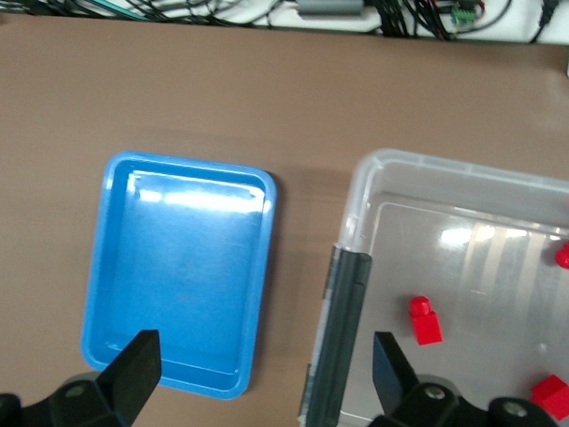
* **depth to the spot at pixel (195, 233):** 0.552 m
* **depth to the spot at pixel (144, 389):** 0.135 m
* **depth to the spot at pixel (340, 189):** 0.522 m
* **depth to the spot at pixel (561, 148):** 0.478 m
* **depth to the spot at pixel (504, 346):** 0.483 m
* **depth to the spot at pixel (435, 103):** 0.504 m
